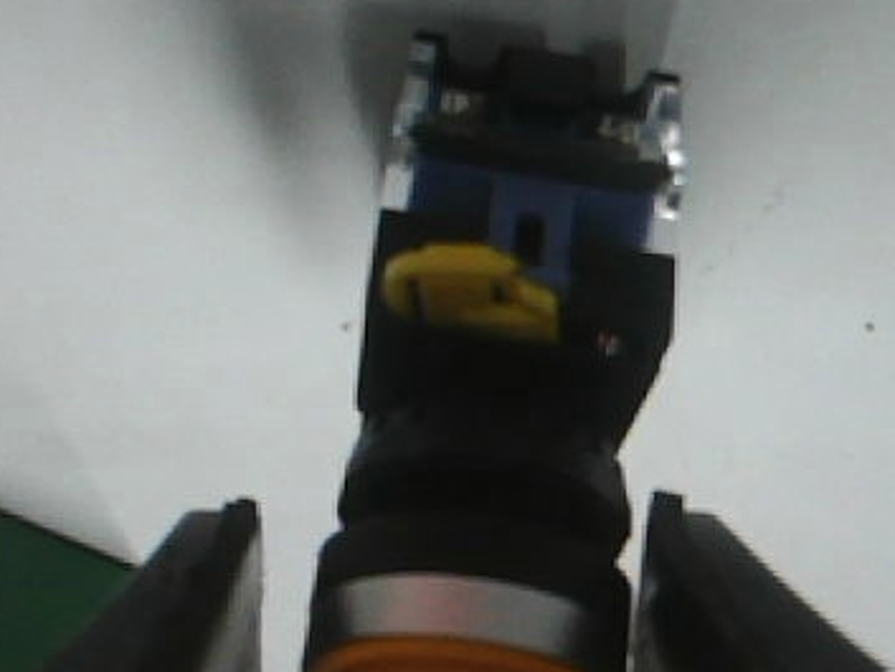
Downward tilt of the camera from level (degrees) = 43
